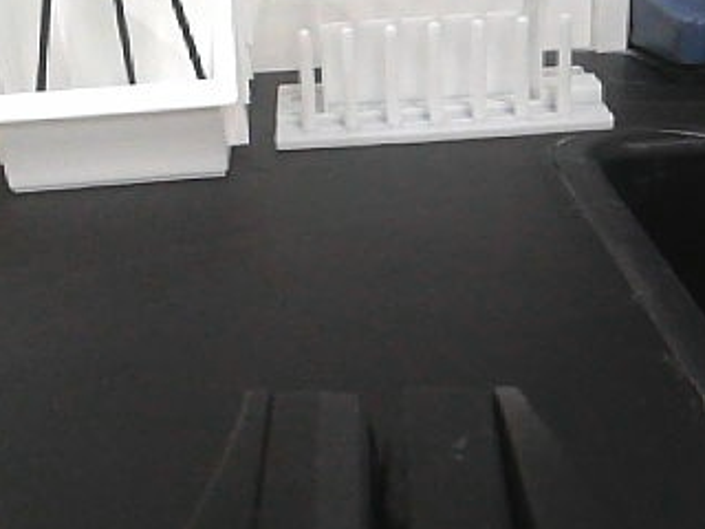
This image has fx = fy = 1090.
Input: Depth of point (245, 254) from the viewer in meters? Tell me briefly.
Output: The camera sees point (245, 254) at a depth of 0.572 m.
Input: Give me the range from the camera to point (64, 395). In meters, please. Answer in a sentence.
Output: From the look of it, point (64, 395) is 0.467 m from the camera.
Input: Work out how far point (276, 51) is from the camera's viewpoint. In meters, please. Tell me briefly.
Output: Measured from the camera, point (276, 51) is 0.851 m away.
Input: What distance is point (49, 9) from the camera at in meters? Tell me briefly.
Output: The image puts point (49, 9) at a depth of 0.679 m.
